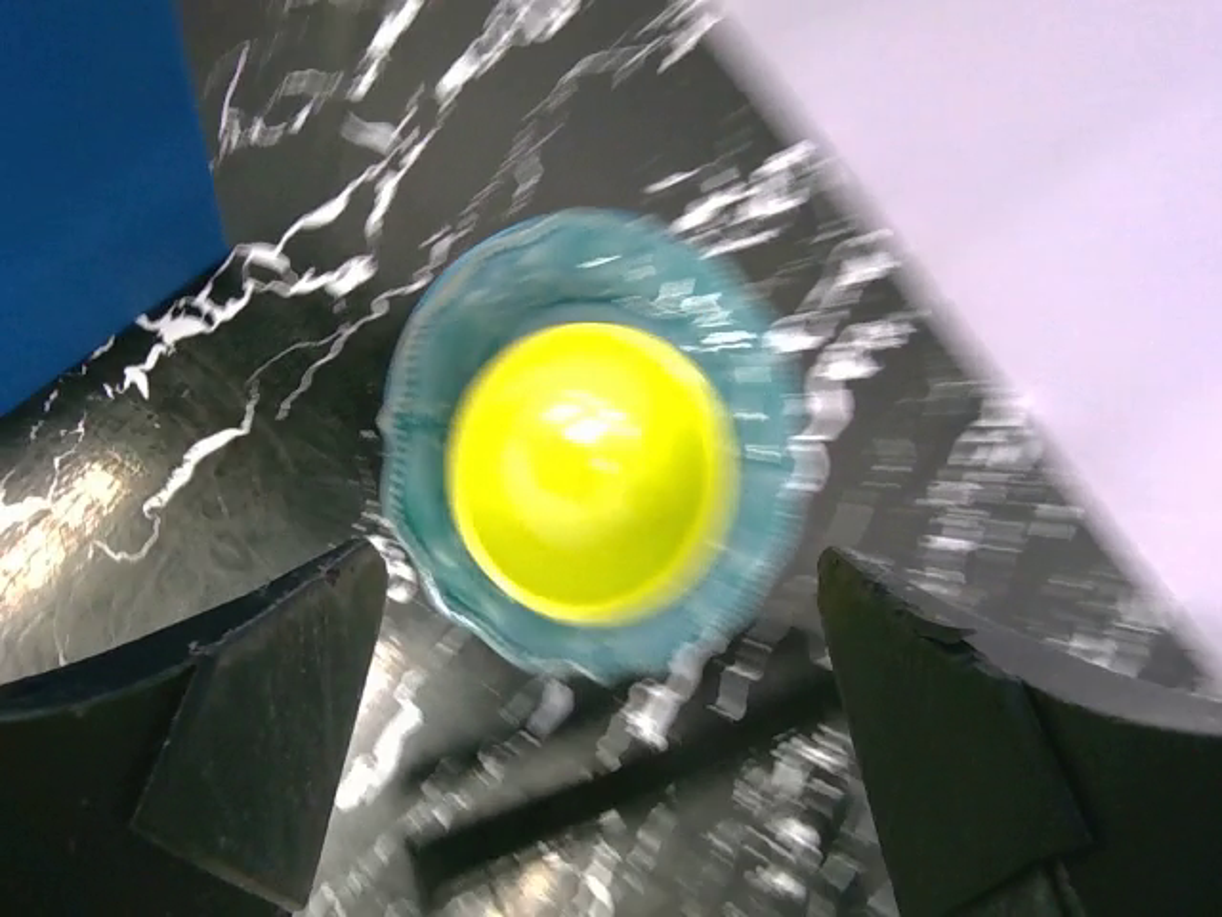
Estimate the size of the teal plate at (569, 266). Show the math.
Physical size ≈ 20.6 cm
Edges: (582, 210), (598, 678)
Size in the image = √((598 - 582)² + (678 - 210)²) = 468 px
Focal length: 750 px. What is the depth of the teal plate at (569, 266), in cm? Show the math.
Distance = focal length · physical size / size in the image = 750 · 20.6 / 468 = 33.0 cm
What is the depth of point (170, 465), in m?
0.300
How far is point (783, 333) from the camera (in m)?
0.429
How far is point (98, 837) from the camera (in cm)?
6.6
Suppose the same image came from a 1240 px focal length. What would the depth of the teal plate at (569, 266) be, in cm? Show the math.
Distance = focal length · physical size / size in the image = 1240 · 20.6 / 468 = 54.6 cm
